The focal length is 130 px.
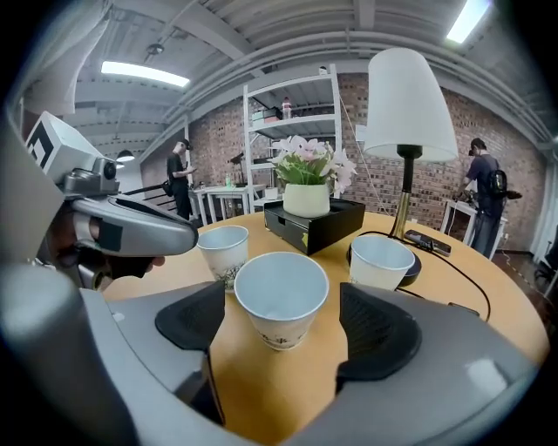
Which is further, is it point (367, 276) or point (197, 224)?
point (197, 224)

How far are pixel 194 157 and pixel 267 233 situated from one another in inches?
130.29

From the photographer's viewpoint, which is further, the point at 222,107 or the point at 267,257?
the point at 222,107

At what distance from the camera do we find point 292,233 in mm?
298

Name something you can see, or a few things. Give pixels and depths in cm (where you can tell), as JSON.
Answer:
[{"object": "flower pot", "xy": [307, 199], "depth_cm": 29.9}, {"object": "lamp", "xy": [409, 105]}]

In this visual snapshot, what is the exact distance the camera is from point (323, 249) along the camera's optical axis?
0.955 feet

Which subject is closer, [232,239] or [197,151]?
[232,239]

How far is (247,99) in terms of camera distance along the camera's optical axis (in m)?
1.12

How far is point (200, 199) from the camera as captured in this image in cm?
205.9

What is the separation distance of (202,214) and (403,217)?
2.59m

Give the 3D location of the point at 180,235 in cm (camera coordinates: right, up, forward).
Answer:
(-8.2, -1.3, 9.2)

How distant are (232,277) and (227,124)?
2724mm

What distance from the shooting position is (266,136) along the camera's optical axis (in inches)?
60.44

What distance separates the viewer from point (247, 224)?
460 millimetres

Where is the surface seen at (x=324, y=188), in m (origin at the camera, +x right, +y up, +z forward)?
(0.103, 0.076, 0.301)

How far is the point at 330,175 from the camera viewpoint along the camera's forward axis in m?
0.29

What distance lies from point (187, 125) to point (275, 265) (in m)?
3.74

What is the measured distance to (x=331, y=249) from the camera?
0.29 metres
